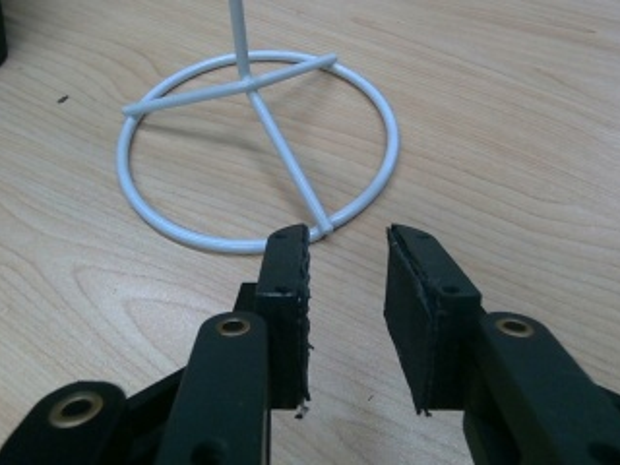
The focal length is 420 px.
- pixel 74,305 distance from viewpoint: 161 mm.
- 3D dist pixel 562,155 to pixel 330,121: 114 mm.
- pixel 376,88 depth estimate: 231 mm.
- pixel 330,121 distance to camera: 217 mm.
